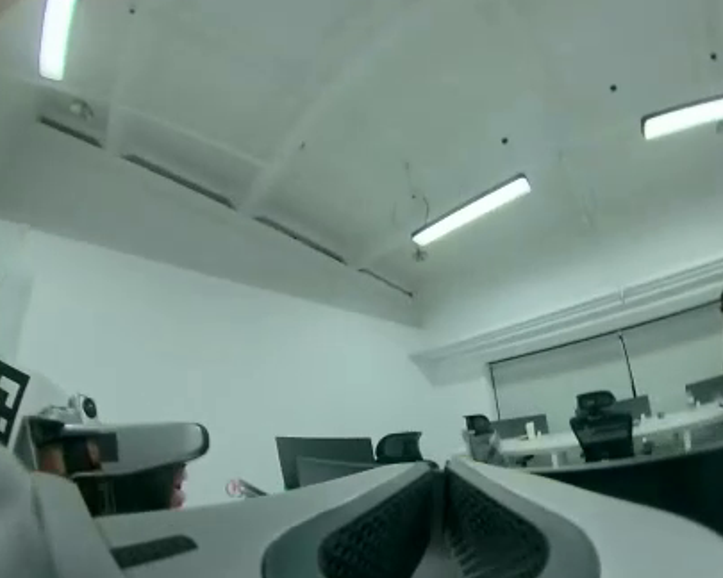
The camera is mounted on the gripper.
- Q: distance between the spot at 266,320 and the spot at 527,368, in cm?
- Taking depth into account, the spot at 266,320 and the spot at 527,368 are 321.7 cm apart.
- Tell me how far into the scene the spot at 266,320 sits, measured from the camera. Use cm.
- The camera sees the spot at 266,320 at a depth of 273.0 cm.
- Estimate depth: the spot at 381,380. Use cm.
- The z-distance from the camera to the spot at 381,380 is 319.0 cm.
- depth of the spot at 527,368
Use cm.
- In this image, the depth of the spot at 527,368 is roughly 299.7 cm.
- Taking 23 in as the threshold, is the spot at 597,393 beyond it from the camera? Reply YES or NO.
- YES.
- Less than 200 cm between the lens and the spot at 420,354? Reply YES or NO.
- NO.
